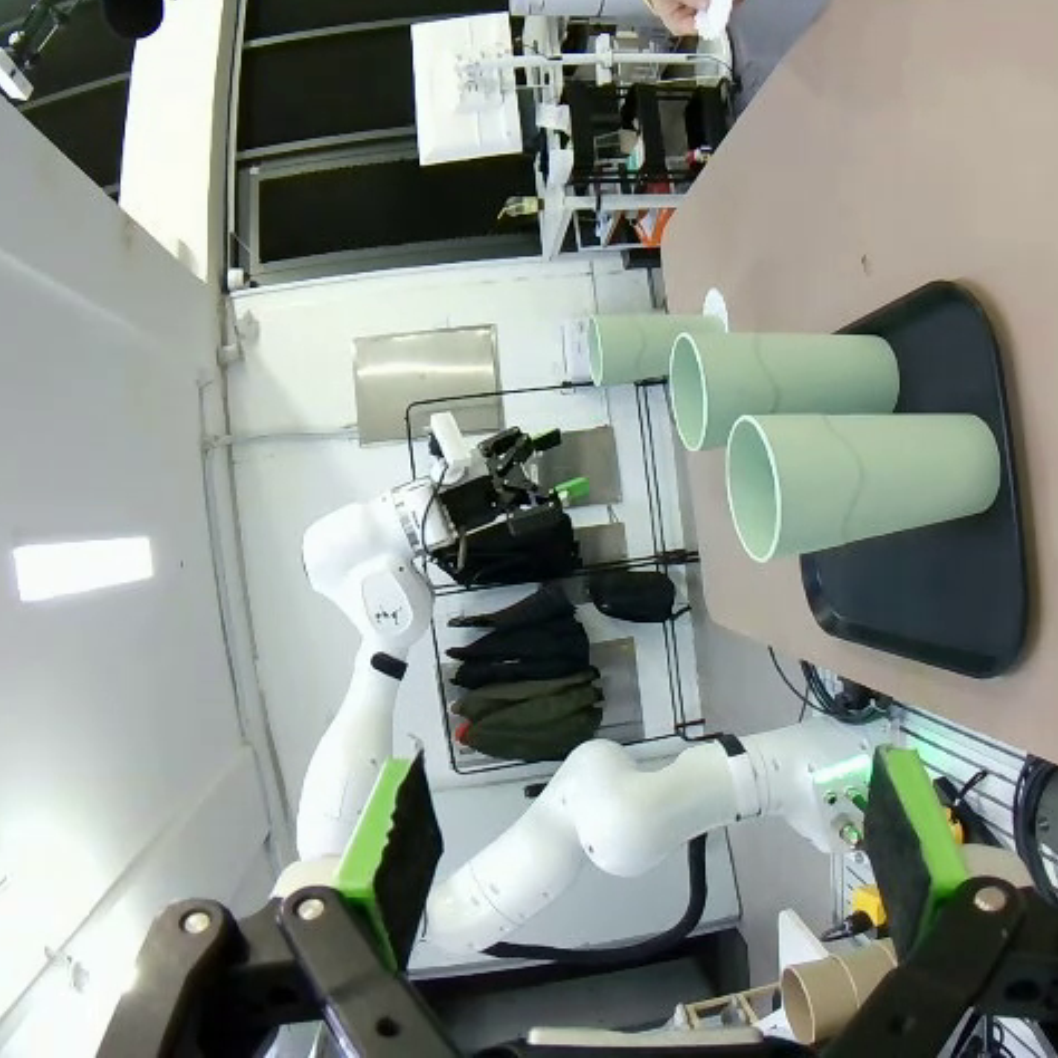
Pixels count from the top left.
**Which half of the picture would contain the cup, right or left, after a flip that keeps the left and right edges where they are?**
Right

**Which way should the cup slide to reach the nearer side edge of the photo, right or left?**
Right

